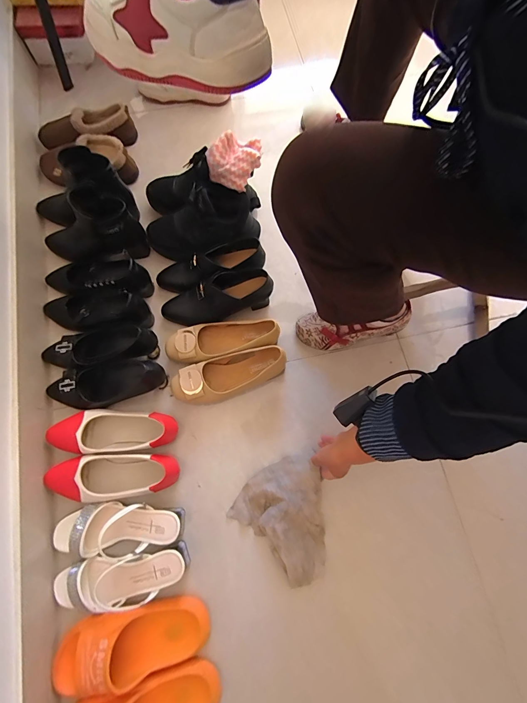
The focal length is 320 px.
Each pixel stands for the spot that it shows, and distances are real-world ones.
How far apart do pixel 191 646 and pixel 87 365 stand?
1.780 ft

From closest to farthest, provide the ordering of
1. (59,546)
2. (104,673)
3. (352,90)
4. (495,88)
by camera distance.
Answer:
(495,88) → (104,673) → (59,546) → (352,90)

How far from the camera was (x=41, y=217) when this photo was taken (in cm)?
79.2

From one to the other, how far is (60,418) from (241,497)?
1.363 feet

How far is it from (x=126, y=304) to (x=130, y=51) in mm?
388

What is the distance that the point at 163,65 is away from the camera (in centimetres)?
36.2

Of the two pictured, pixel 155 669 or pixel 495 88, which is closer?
pixel 495 88

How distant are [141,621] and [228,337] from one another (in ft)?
1.75

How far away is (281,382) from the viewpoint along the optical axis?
709mm

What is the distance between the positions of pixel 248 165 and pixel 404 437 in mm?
593

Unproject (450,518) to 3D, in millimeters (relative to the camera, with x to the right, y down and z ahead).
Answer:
(443, 395, 750)

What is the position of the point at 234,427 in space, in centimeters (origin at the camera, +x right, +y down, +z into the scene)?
(-6.3, 16.4, 67.8)

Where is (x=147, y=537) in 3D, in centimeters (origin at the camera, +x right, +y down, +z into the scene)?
(-20.9, 33.5, 57.1)

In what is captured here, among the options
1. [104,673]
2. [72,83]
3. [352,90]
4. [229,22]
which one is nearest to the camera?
[229,22]

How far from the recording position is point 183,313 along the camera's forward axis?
692mm

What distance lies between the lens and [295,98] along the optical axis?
44.64 inches

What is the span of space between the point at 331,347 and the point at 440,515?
0.49 m

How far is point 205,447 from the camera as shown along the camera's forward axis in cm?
65.8

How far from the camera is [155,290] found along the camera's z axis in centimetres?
74.1

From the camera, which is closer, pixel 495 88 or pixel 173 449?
pixel 495 88

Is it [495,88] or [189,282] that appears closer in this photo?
[495,88]

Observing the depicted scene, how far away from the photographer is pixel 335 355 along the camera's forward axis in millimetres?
721

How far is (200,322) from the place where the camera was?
27.38 inches
